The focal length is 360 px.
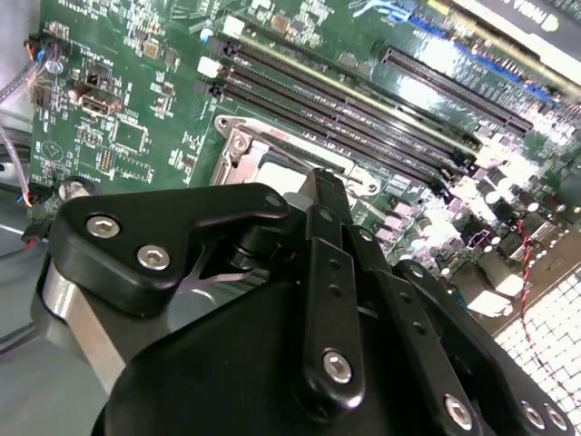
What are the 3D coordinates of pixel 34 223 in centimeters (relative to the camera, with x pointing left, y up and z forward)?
(15.8, -0.5, 22.0)

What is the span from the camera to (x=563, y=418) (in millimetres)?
83

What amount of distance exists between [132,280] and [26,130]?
20.9 centimetres

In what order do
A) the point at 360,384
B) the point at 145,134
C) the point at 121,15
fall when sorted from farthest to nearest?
the point at 145,134, the point at 121,15, the point at 360,384

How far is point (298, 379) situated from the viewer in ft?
0.203

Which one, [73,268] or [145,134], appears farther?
[145,134]

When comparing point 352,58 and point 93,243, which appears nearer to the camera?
point 93,243

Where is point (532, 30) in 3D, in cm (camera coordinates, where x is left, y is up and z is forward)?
(-7.3, 5.6, 10.7)

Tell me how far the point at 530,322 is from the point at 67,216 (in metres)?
0.248

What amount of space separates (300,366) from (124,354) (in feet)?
0.103

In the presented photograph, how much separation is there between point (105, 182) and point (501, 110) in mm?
224

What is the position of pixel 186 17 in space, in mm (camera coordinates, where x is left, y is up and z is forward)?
(48, 93, 167)

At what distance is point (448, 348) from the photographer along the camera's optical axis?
0.102 meters

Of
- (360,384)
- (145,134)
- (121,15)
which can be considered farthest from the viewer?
(145,134)

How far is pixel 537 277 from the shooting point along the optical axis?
219 millimetres

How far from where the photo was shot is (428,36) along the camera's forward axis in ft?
0.557

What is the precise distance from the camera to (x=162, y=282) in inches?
2.72

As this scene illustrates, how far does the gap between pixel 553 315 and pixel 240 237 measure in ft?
0.652

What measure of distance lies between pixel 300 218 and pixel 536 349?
0.180m

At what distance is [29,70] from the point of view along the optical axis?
0.161 m

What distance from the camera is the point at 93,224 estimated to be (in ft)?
0.237

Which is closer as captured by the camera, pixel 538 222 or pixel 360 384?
pixel 360 384

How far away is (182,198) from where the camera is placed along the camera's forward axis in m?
0.094
